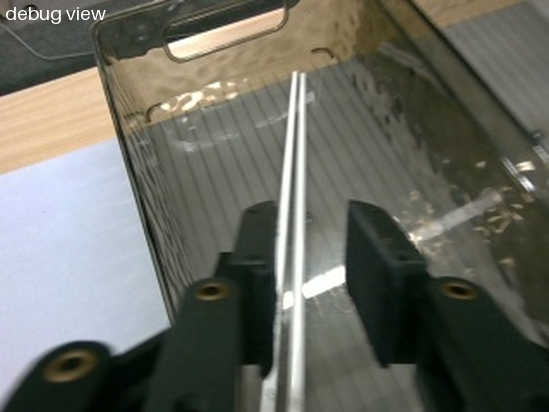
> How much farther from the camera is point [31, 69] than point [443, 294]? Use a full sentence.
The depth of point [31, 69] minus the depth of point [443, 294] comes out to 111.8 cm.
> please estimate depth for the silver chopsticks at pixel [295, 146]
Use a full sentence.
The silver chopsticks at pixel [295, 146] appear at a camera distance of 24.8 cm.
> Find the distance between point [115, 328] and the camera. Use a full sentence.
In this image, the depth of point [115, 328] is roughly 21.1 cm.
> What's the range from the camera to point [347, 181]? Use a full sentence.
Relative to the camera, point [347, 181] sits at a depth of 23.8 cm.
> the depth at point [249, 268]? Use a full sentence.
Point [249, 268] has a depth from the camera of 7.8 cm.
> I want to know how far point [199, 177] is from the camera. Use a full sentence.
The depth of point [199, 177] is 24.6 cm.
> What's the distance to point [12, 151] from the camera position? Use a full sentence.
In camera coordinates, point [12, 151] has a depth of 29.1 cm.
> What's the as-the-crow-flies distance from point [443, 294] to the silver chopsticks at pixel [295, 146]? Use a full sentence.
The real-world distance between point [443, 294] and the silver chopsticks at pixel [295, 146] is approximately 18.8 cm.
